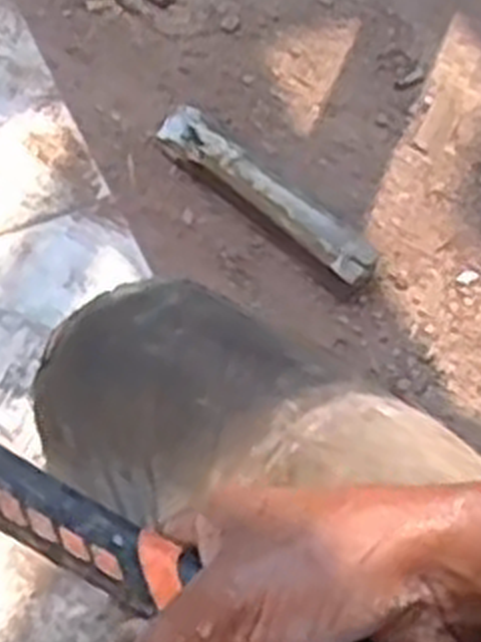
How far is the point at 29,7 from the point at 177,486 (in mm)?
654

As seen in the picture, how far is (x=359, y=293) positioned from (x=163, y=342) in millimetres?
385

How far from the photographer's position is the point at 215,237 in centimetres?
93.5

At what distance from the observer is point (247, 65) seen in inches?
40.58

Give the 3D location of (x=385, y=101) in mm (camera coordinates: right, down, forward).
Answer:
(131, -198, 1024)

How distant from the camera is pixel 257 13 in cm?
106.2

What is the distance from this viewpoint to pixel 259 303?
2.996ft

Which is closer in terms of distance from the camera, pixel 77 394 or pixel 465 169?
pixel 77 394

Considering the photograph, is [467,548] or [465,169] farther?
[465,169]

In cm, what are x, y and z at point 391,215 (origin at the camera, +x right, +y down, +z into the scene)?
(12.9, -9.0, 96.8)

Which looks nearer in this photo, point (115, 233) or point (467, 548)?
point (467, 548)

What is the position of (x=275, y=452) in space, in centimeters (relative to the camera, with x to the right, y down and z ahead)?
(1.6, 5.9, 50.9)

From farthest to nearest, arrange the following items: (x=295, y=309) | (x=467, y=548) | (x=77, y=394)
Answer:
(x=295, y=309) > (x=77, y=394) > (x=467, y=548)

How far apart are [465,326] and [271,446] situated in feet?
1.457

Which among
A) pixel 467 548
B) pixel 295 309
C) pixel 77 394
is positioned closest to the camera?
pixel 467 548

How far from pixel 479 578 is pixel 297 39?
0.766 meters

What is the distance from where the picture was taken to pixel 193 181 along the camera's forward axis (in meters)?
0.954

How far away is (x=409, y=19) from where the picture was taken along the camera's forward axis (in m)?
1.068

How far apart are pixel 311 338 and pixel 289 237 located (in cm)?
8.5

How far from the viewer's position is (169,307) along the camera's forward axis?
0.582 metres

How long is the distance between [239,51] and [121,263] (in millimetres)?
253

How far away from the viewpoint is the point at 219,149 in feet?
3.086

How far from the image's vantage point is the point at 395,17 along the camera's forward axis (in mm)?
1070
